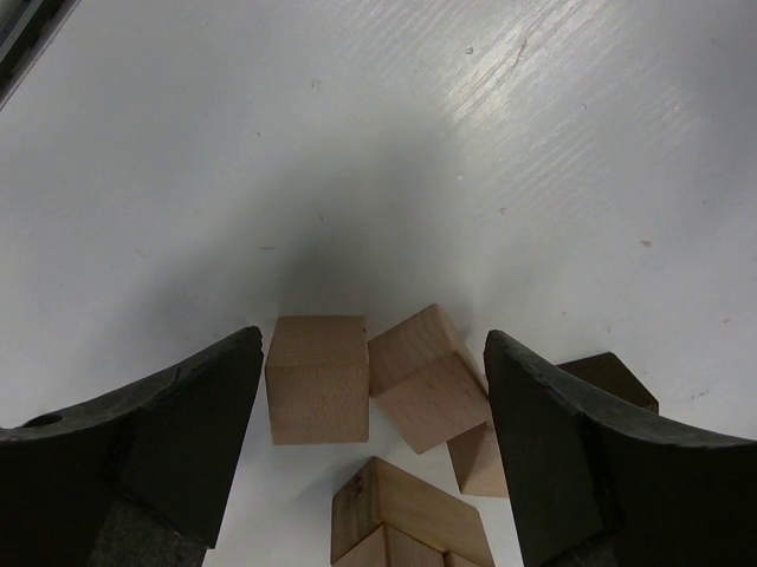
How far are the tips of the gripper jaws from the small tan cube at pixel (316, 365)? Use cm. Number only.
2
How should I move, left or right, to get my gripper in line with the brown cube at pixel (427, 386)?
right
